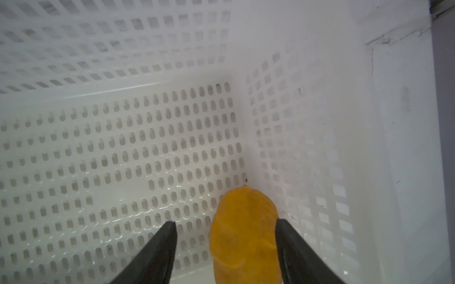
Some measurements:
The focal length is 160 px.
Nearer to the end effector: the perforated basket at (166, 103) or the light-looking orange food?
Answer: light-looking orange food
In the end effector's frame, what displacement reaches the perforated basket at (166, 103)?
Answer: left 6.0 cm, up 4.2 cm, forward 10.6 cm
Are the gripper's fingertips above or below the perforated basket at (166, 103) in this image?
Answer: below
